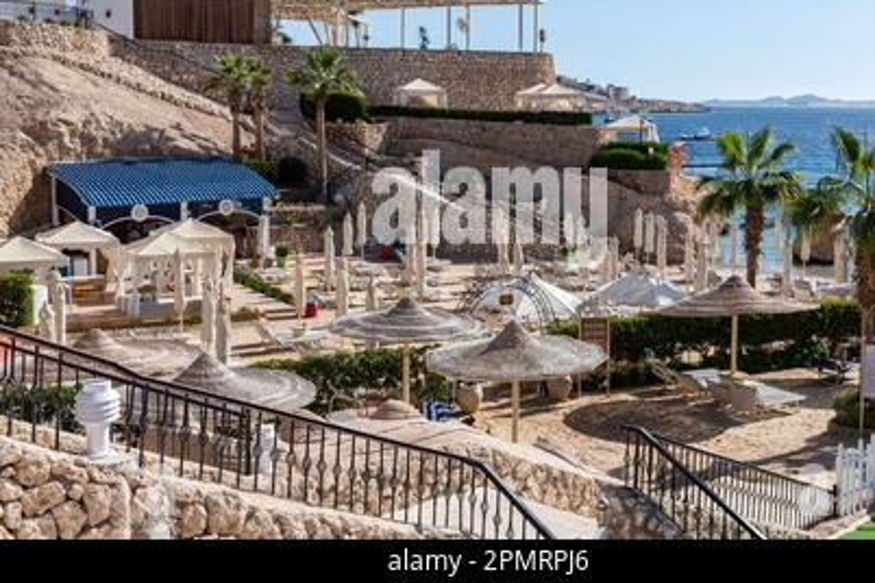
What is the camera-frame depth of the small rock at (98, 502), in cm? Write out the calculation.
Opposite edges: (94, 484), (94, 526)
Actual size across the line of sight: about 34.8 cm
Size in the image = 526 - 484 = 42 px
Focal length: about 1080 px
Distance = focal length * actual size / size in the image = 1080 * 34.8 / 42 = 894.9 cm
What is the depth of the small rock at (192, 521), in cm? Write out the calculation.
Opposite edges: (190, 504), (190, 537)
Actual size across the line of sight: about 28.7 cm
Size in the image = 537 - 504 = 33 px
Distance = focal length * actual size / size in the image = 1080 * 28.7 / 33 = 939.3 cm
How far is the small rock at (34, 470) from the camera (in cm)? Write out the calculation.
Opposite edges: (15, 472), (50, 472)
Actual size across the line of sight: about 28.2 cm
Size in the image = 50 - 15 = 35 px
Distance = focal length * actual size / size in the image = 1080 * 28.2 / 35 = 870.2 cm
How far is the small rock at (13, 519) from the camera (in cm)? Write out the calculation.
Opposite edges: (13, 501), (13, 535)
Actual size across the line of sight: about 27.1 cm
Size in the image = 535 - 501 = 34 px
Distance = focal length * actual size / size in the image = 1080 * 27.1 / 34 = 860.8 cm
